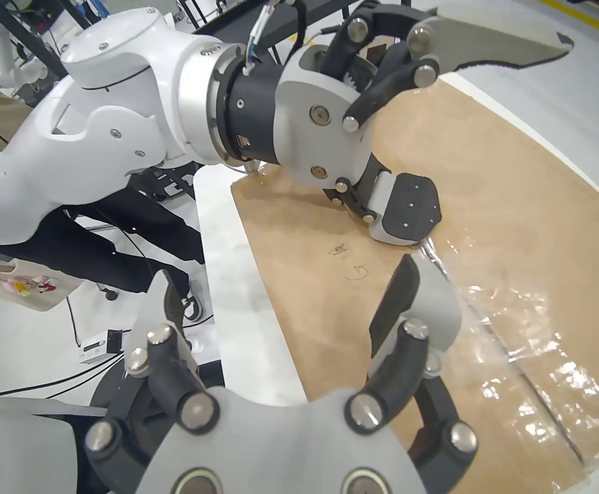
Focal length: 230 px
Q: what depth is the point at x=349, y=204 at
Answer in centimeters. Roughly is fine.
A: About 17 centimeters.
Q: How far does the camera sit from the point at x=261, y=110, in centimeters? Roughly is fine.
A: 13 centimeters, roughly.
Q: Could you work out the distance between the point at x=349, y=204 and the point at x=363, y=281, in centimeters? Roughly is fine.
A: About 6 centimeters, straight-line.
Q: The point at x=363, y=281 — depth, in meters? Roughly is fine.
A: Roughly 0.17 meters from the viewpoint.
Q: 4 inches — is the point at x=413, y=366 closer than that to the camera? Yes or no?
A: Yes.
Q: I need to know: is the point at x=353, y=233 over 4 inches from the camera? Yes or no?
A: Yes.
